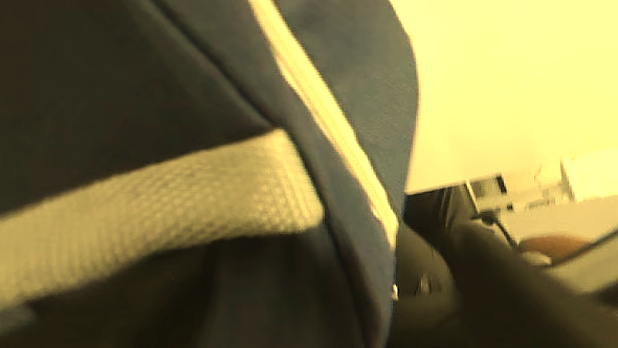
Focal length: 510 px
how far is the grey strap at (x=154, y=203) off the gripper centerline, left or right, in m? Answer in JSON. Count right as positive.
{"right_m": -0.035}
